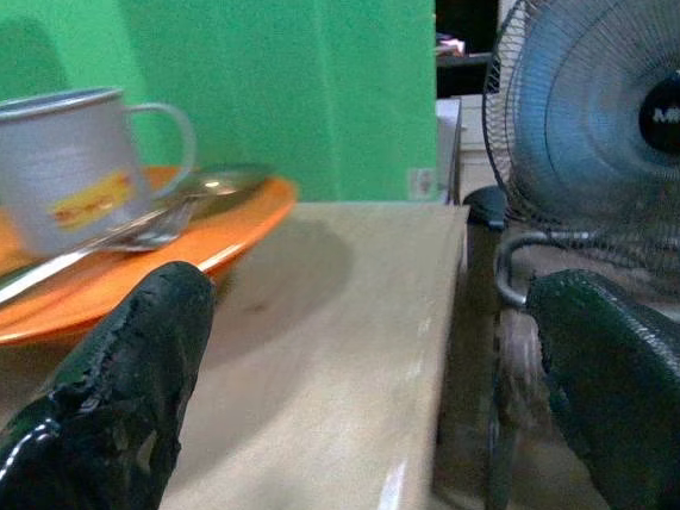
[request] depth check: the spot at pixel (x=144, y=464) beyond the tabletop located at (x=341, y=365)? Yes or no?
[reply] No.
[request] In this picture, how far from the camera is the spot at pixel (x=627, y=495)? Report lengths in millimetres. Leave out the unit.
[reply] 70
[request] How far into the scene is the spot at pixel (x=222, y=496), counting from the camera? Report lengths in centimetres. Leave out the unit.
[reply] 18.2
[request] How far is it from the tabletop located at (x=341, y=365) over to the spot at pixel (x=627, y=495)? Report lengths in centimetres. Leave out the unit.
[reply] 17.3
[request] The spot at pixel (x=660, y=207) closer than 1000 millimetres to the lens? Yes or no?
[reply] Yes.
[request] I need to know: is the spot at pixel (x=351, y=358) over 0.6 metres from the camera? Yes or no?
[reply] No.
